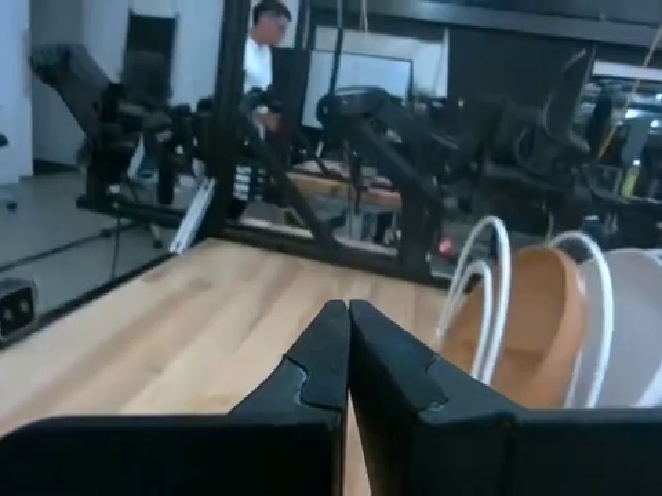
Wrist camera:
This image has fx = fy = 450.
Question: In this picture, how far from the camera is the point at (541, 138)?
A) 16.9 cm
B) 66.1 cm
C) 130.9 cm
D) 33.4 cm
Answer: B

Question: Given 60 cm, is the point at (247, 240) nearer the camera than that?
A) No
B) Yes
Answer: A

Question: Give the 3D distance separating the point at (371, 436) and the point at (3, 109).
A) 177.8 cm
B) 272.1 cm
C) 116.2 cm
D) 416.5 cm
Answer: D

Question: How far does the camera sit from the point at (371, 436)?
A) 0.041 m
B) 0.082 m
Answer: B

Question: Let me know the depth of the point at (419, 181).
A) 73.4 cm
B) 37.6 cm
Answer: A

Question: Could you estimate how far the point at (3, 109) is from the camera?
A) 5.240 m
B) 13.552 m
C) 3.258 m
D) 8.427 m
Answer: C

